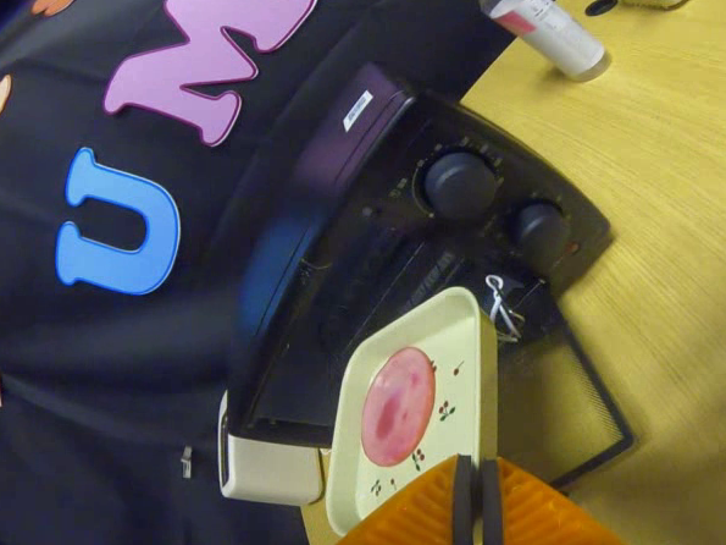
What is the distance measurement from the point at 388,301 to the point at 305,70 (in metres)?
0.59

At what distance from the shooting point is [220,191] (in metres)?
0.73

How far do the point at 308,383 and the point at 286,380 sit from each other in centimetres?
1.7

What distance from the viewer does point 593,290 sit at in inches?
10.29

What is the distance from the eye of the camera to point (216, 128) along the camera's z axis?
662 millimetres

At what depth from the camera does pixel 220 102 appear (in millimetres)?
635

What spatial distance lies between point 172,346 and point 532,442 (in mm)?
859

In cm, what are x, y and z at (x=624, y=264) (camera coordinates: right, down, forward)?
(18.6, -1.0, 24.4)

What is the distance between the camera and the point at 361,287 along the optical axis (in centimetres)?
23.9

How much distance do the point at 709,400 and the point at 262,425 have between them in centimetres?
33.6

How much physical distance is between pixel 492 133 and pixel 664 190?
6.29 inches

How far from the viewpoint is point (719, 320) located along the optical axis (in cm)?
16.4

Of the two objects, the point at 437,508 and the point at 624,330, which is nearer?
the point at 437,508

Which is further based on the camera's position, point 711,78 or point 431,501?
point 711,78

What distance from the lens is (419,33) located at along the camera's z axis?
0.60m

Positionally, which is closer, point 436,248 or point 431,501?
point 431,501

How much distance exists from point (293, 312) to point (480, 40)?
689mm

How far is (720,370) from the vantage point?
0.15 meters

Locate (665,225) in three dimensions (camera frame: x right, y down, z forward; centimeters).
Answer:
(20.8, -4.4, 22.1)

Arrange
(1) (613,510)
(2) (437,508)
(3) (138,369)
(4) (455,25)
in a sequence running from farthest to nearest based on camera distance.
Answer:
(3) (138,369) → (4) (455,25) → (1) (613,510) → (2) (437,508)

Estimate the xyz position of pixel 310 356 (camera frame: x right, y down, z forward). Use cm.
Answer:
(-3.9, 6.5, 27.3)

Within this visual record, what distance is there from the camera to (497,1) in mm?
283

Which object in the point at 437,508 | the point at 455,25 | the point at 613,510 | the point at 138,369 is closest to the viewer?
the point at 437,508
